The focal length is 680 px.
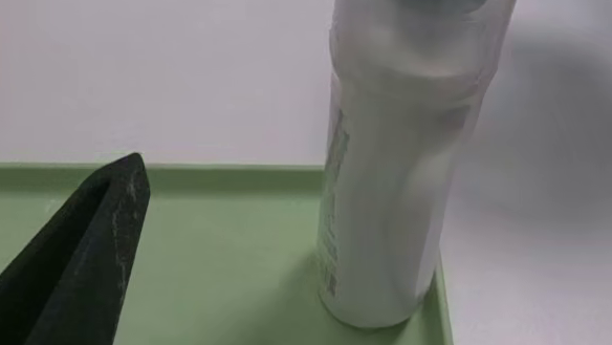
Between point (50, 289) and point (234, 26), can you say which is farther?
point (234, 26)

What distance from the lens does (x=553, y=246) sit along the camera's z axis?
25.9 cm

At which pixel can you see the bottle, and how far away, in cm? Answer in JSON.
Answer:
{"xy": [397, 111], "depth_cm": 15.3}

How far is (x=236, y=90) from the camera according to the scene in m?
0.313

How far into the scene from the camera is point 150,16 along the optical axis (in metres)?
0.347

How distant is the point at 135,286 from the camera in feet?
0.809

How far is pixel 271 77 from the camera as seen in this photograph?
319mm

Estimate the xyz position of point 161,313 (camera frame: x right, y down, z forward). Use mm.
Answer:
(-50, 50, 240)

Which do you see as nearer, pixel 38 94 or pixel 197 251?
pixel 197 251

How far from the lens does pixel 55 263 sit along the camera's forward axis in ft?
0.314

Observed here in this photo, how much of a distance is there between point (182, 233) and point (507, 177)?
0.135 meters

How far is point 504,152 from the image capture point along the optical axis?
29.0 centimetres

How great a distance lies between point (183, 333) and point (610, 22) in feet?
0.878

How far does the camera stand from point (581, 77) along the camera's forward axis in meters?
0.322

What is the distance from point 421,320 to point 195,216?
0.096 meters

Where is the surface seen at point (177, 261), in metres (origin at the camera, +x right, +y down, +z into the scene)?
(-0.047, 0.033, 0.253)

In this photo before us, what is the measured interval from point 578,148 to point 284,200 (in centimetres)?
13.2
